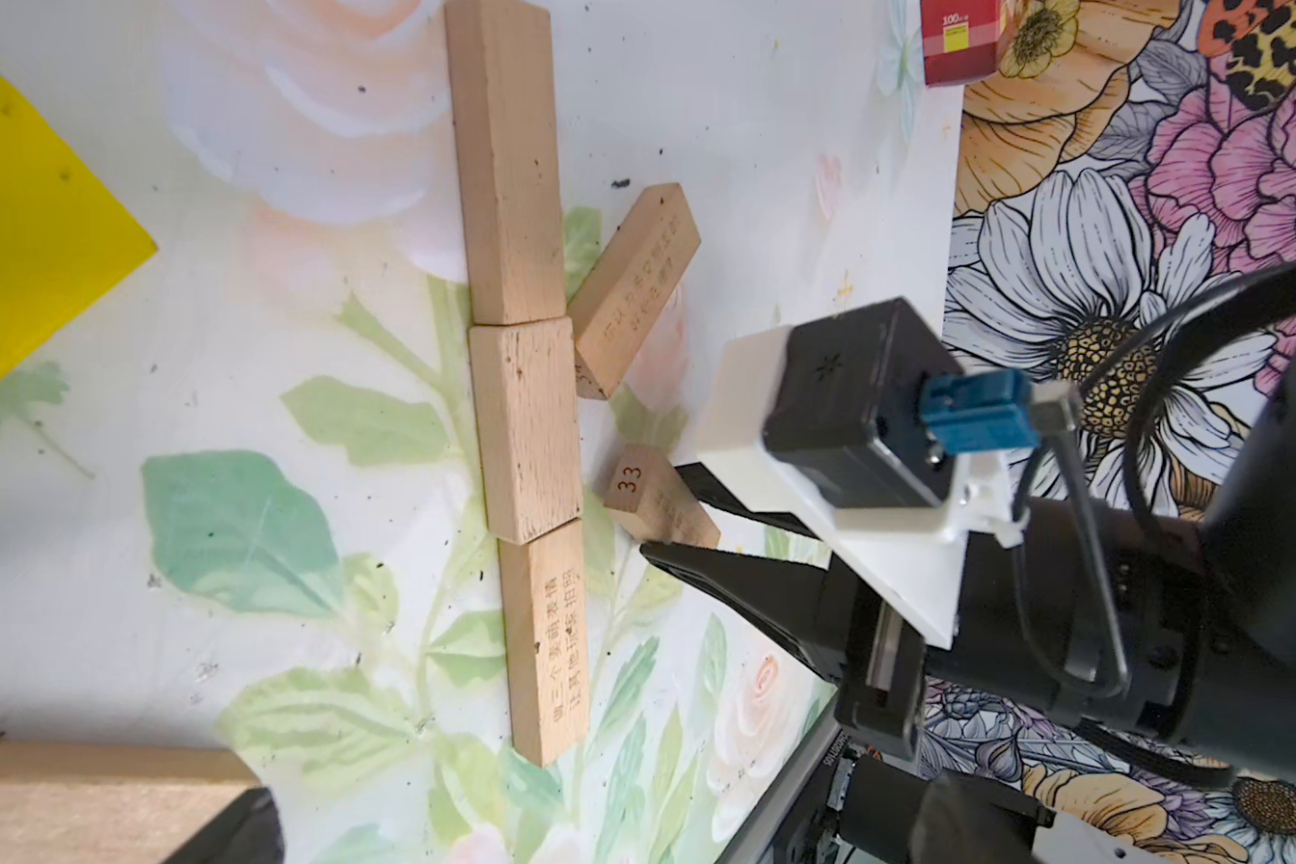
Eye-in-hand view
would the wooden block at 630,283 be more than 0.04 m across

no

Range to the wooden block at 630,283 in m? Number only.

0.214

